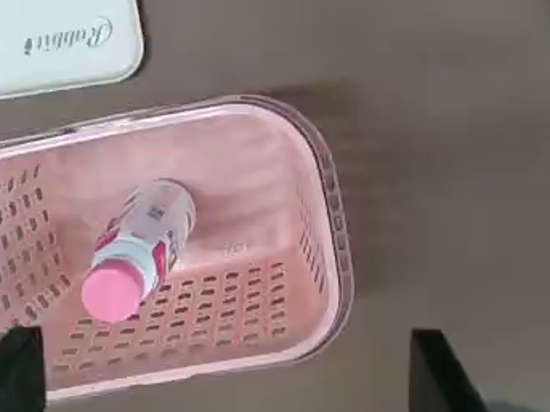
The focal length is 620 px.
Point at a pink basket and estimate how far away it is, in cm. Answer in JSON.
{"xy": [258, 289], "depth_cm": 55.2}
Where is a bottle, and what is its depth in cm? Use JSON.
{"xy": [141, 241], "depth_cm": 44.9}
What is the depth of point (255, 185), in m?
0.602
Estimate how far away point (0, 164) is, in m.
0.500
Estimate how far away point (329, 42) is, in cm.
58.4
